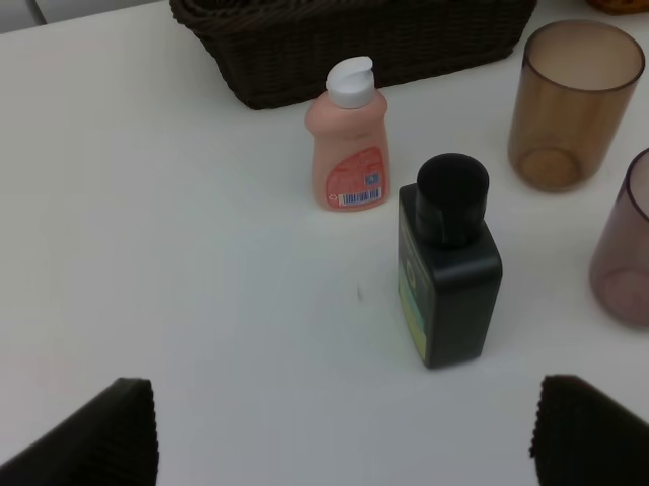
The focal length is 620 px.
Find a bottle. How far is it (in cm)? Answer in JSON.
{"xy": [449, 258], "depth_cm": 28.9}
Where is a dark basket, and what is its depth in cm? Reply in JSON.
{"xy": [276, 50], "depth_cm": 46.6}
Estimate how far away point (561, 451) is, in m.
0.10
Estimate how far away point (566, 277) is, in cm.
41.0
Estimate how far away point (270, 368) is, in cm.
38.7
